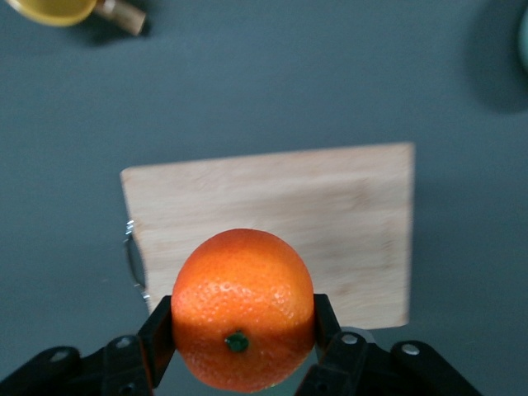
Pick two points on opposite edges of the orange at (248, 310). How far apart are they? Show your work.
True size ≈ 6.1 cm
Edge pixels: (172, 315), (313, 306)
Apparent size = sqrt((313 - 172)^2 + (315 - 306)^2) = 141 px
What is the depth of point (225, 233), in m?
0.154
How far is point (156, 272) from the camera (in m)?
0.398
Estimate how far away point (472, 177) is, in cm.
38.1
